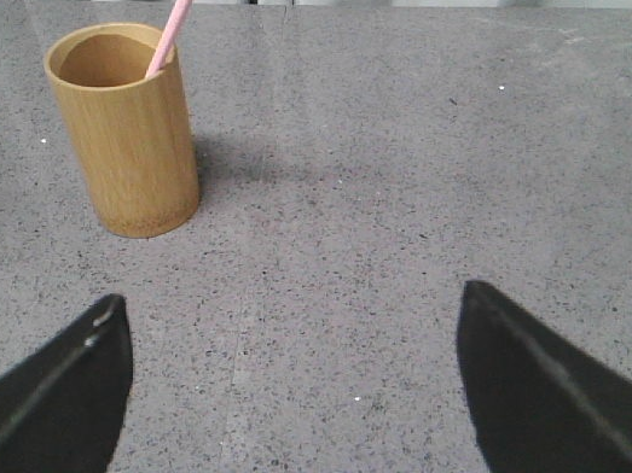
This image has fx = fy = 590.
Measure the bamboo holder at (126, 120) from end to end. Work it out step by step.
Real size ≈ 14.7 cm
Edge pixels: (98, 25), (170, 229)
Size in the image = √((170 - 98)² + (229 - 25)²) = 216 px
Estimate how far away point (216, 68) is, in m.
0.594
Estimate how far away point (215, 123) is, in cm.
52.6
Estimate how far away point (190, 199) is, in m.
0.431
